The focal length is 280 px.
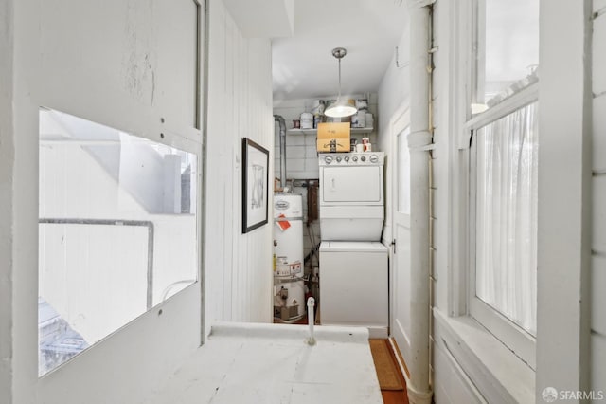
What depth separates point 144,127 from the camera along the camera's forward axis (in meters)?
0.74

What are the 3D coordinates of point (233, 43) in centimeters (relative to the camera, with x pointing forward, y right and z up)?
(141, -35, 79)

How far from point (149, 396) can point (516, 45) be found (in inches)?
60.4

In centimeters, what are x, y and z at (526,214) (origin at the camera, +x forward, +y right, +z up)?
(85, 67, -4)

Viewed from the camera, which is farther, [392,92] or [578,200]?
[392,92]

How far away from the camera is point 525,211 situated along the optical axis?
33.8 inches

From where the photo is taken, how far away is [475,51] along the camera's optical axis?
3.72ft

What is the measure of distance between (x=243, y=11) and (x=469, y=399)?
1837mm

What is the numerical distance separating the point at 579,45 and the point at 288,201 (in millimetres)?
2482

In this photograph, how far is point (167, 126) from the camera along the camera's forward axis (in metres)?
0.85

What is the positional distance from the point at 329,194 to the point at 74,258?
2.42m

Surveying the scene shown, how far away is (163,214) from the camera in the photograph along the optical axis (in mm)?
834

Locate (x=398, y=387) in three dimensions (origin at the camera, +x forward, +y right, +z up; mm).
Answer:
(1969, 664, -1291)

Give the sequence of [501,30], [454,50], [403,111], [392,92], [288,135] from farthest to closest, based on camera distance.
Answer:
1. [288,135]
2. [392,92]
3. [403,111]
4. [454,50]
5. [501,30]

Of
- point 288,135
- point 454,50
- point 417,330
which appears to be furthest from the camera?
point 288,135

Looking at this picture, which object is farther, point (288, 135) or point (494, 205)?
point (288, 135)

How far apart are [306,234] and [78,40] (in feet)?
10.1

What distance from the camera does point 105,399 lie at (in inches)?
24.2

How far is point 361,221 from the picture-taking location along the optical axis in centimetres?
292

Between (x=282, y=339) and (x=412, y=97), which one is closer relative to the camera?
(x=282, y=339)

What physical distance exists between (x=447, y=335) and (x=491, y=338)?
0.24 metres

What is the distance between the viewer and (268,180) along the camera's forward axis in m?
2.18

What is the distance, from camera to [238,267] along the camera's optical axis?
4.99 feet
